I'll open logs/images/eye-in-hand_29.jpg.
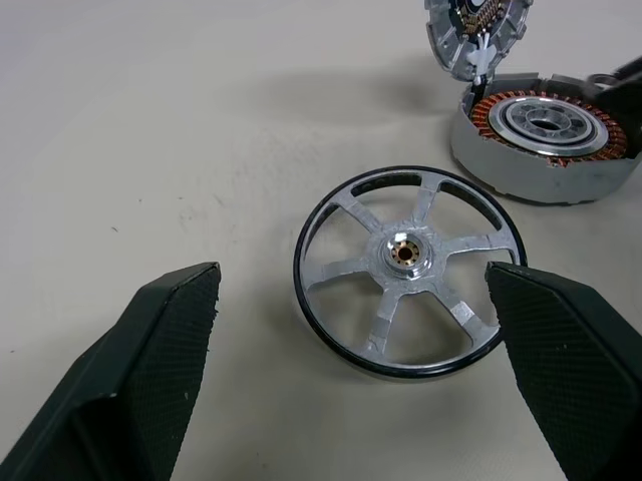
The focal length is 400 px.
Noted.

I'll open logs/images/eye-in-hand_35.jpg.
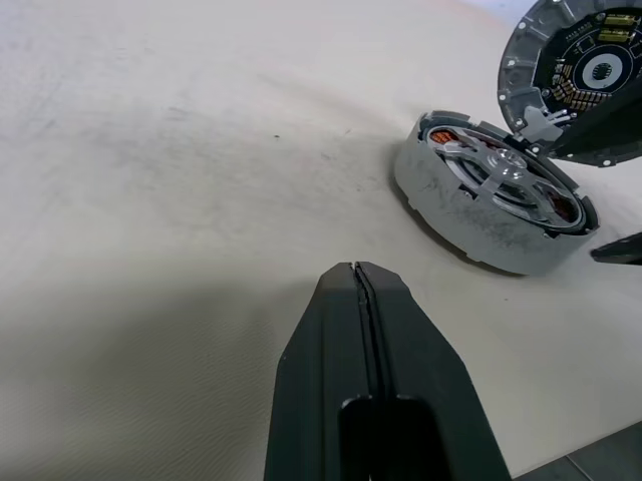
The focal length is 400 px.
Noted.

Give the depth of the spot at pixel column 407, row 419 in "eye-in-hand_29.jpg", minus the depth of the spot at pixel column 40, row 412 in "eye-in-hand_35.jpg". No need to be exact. 4 centimetres
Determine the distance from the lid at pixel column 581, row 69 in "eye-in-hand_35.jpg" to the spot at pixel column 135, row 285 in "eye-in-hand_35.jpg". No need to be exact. 20 centimetres
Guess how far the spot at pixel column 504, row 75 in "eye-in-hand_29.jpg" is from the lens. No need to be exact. 23 centimetres
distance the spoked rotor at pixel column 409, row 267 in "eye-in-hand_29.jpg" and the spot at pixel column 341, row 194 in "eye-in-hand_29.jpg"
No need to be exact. 4 centimetres
